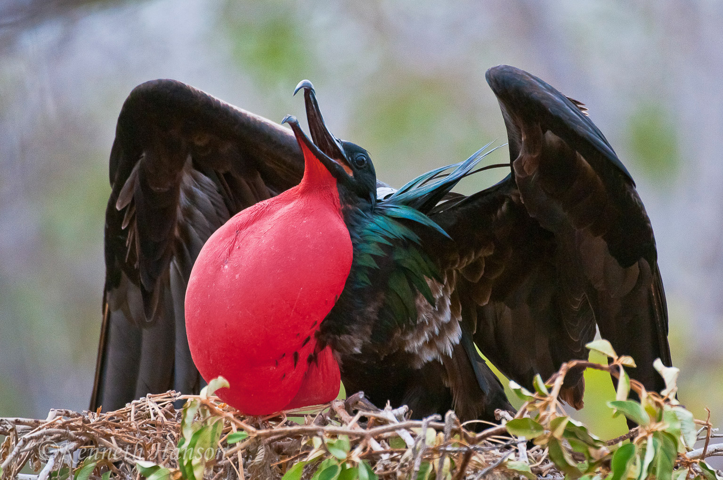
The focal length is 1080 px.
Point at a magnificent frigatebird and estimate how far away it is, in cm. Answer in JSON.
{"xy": [390, 265], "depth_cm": 108.2}
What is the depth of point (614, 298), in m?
1.132
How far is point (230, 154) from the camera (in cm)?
126.8
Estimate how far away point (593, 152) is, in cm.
102.8
